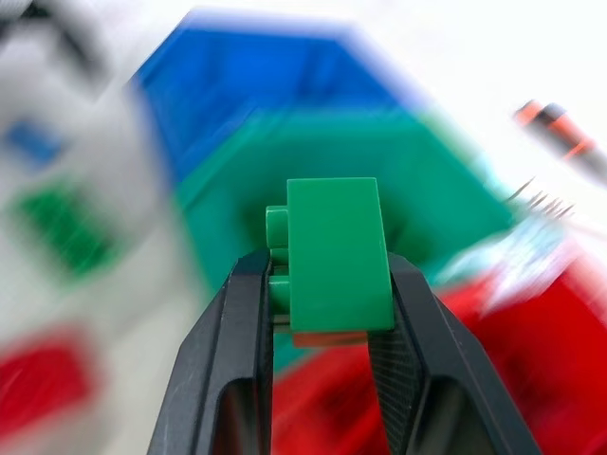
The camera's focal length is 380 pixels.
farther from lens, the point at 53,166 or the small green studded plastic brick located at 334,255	The point at 53,166
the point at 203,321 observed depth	6.7 cm
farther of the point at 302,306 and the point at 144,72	The point at 144,72
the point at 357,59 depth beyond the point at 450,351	23.9 cm
